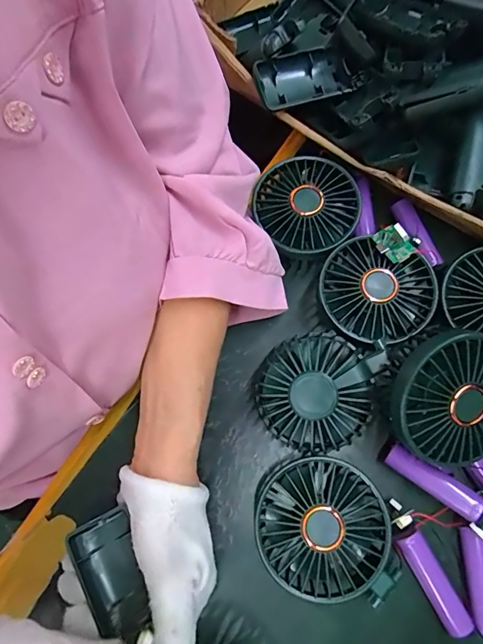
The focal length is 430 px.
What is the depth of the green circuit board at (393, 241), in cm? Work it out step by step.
Endpoints: (379, 230), (410, 256)
Actual span ~ 3.0 cm
Span in the image = sqrt((410 - 379)**2 + (256 - 230)**2) = 40 px
Distance = focal length * actual span / span in the image = 430 * 3.0 / 40 = 32.2 cm
